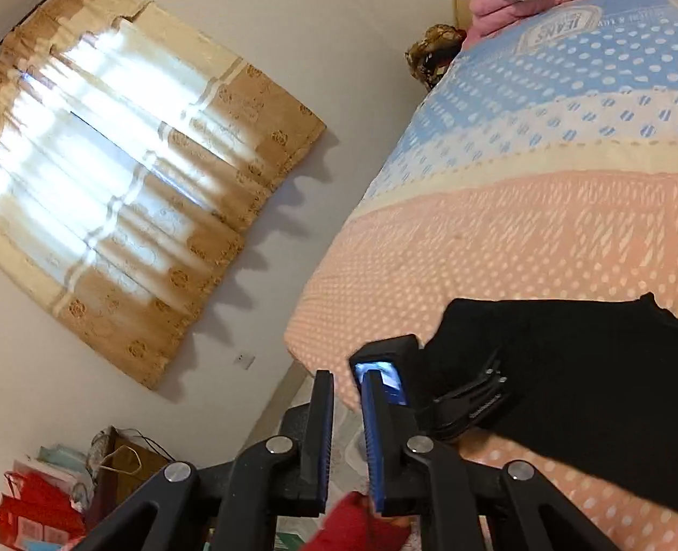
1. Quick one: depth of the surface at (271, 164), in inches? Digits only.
54.8
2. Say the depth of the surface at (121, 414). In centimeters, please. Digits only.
125.5
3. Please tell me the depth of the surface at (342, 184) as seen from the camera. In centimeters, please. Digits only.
162.7
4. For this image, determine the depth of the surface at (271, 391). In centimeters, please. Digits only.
161.0
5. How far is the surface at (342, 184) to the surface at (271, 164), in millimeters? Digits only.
394
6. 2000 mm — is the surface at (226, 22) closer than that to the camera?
yes
